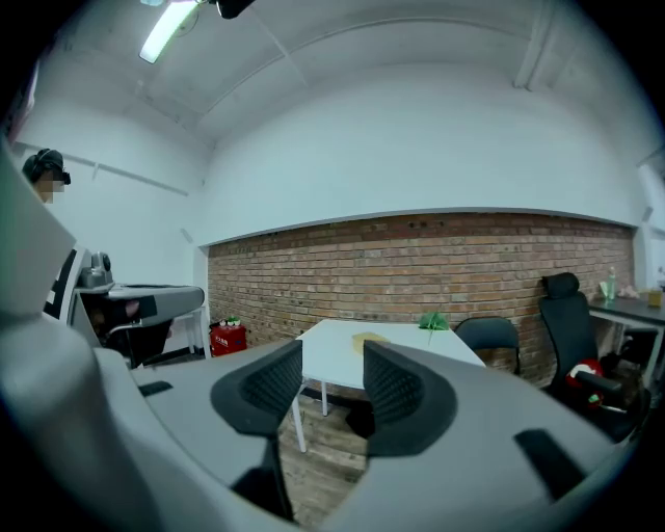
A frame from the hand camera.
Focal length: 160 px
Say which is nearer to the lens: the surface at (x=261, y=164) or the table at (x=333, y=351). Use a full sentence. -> Comparing the surface at (x=261, y=164) with the table at (x=333, y=351), the nearer to the camera is the table at (x=333, y=351).
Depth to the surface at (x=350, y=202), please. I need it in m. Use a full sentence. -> From the viewpoint of this photo, the surface at (x=350, y=202) is 0.917 m away.
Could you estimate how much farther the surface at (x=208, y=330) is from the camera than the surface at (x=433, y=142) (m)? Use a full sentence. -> How much farther the surface at (x=208, y=330) is than the surface at (x=433, y=142) from the camera: 0.636 m.
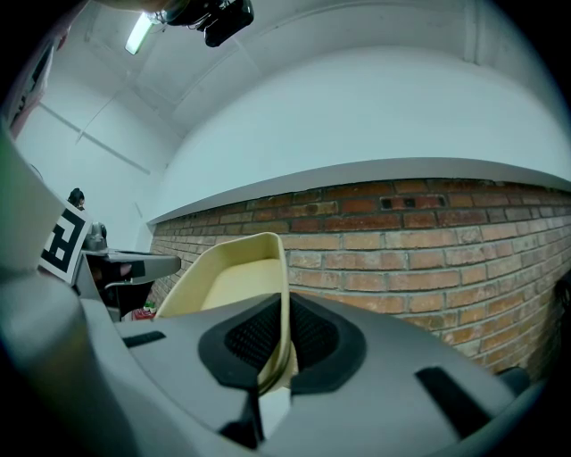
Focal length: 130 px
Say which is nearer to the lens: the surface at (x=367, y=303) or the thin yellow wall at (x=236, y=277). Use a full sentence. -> Comparing the surface at (x=367, y=303) with the thin yellow wall at (x=236, y=277), the nearer to the camera is the thin yellow wall at (x=236, y=277).
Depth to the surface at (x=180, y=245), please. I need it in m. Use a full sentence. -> From the viewpoint of this photo, the surface at (x=180, y=245) is 0.823 m away.
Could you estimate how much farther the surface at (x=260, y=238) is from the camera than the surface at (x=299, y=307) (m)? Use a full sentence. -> How much farther the surface at (x=260, y=238) is than the surface at (x=299, y=307) from the camera: 0.078 m.
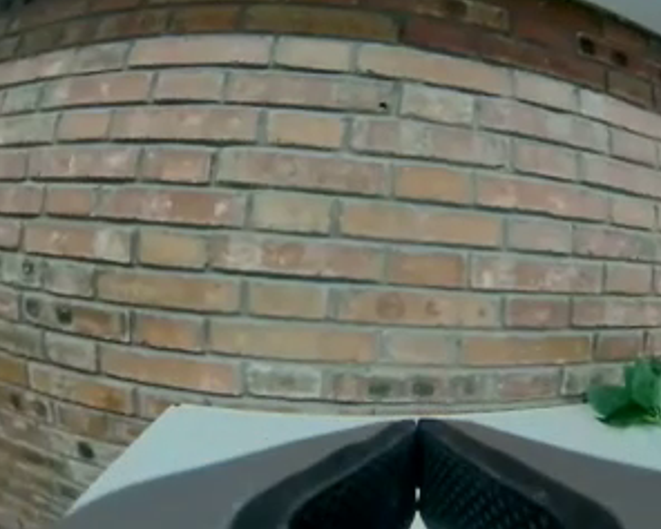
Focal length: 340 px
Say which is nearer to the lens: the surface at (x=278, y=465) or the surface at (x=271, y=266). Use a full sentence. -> Comparing the surface at (x=278, y=465) with the surface at (x=271, y=266), the nearer to the camera is the surface at (x=278, y=465).
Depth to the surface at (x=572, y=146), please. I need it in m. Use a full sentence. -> From the viewpoint of this photo, the surface at (x=572, y=146) is 0.412 m away.
